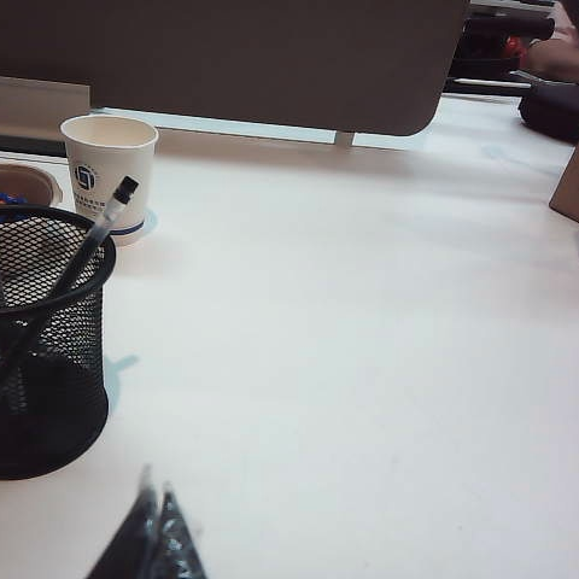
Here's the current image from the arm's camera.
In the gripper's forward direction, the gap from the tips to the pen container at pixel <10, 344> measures 11 cm.
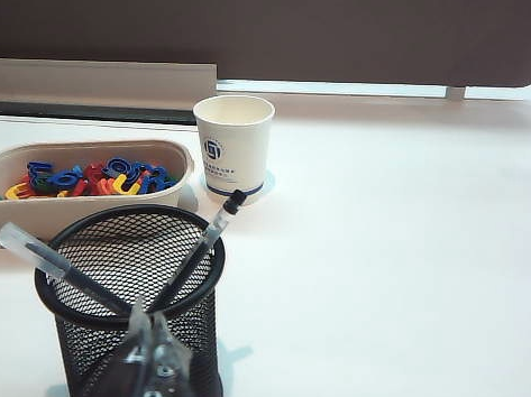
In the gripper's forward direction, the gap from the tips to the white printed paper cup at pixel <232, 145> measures 30 cm.
